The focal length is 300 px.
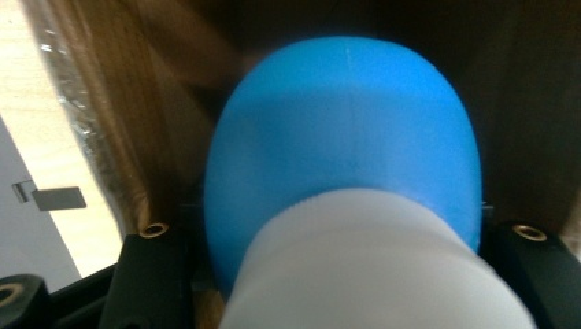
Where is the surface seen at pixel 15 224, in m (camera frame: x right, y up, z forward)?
(-0.285, -0.061, 0.306)

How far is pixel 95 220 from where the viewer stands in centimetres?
27.5

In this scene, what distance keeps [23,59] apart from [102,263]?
0.192m

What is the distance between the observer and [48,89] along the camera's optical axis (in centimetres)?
23.1

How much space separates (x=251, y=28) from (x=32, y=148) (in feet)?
0.711

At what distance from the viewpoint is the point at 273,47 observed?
20.0cm

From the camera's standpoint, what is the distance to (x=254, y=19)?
0.636 feet

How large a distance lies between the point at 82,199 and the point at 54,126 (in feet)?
0.223

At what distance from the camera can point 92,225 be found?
0.278 m

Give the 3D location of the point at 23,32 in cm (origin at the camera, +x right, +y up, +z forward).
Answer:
(-19.4, 9.6, 21.5)

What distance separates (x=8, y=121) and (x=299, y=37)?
0.809 feet

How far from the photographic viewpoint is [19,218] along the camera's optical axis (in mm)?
302

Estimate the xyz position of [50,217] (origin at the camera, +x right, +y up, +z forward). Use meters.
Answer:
(-0.241, -0.052, 0.295)

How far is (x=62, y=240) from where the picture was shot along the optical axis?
30.4cm

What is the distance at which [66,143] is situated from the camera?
24.8cm

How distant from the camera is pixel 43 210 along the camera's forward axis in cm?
27.5
